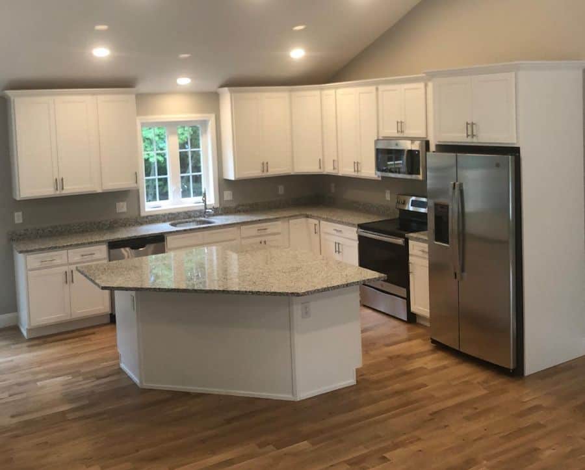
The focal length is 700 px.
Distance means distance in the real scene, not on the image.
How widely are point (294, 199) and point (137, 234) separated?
2295 millimetres

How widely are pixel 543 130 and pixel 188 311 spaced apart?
2.90 meters

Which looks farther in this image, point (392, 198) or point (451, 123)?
point (392, 198)

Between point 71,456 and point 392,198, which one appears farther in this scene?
point 392,198

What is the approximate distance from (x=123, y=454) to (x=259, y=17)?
3897mm

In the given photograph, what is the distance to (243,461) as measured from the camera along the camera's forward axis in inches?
162

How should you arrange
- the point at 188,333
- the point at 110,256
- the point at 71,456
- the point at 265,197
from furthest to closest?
the point at 265,197 > the point at 110,256 > the point at 188,333 > the point at 71,456

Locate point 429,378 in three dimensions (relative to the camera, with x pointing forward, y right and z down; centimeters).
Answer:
(529, 104, 109)

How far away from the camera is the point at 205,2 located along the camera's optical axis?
5723 millimetres

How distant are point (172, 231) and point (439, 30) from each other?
131 inches

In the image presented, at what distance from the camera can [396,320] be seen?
6727 millimetres

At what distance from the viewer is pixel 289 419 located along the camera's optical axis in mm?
4656

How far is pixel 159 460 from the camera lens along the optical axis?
417cm

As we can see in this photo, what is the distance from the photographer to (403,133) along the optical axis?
6.70 metres

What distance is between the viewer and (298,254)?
18.2 ft

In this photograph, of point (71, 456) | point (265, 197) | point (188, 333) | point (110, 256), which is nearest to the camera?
point (71, 456)

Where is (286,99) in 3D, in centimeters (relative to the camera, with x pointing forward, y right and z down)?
(796, -7, -155)

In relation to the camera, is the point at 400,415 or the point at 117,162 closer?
the point at 400,415

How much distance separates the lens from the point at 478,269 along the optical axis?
17.5 ft

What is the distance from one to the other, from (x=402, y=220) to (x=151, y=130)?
9.65ft

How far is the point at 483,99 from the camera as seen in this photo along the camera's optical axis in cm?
519

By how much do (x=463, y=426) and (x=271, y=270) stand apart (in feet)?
5.55

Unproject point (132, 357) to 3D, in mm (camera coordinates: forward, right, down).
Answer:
(5410, -1240, 954)
